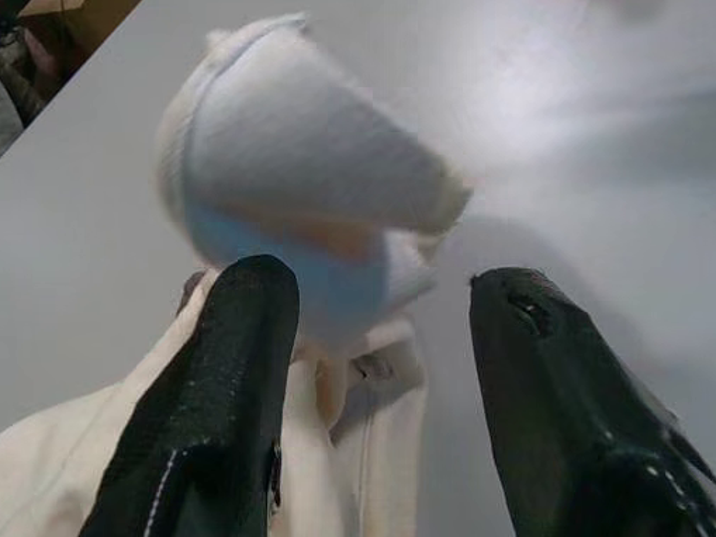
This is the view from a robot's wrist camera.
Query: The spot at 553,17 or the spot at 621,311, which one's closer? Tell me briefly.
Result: The spot at 621,311, by the look of it.
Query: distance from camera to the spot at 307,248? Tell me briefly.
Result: Approximately 0.117 meters.
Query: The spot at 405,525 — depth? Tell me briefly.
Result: The spot at 405,525 sits about 0.214 meters away.
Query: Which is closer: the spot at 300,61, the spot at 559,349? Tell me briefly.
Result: It's the spot at 559,349.
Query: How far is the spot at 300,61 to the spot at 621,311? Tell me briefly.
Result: 0.187 meters
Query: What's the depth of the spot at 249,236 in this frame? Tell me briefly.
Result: It's roughly 0.110 meters from the lens.
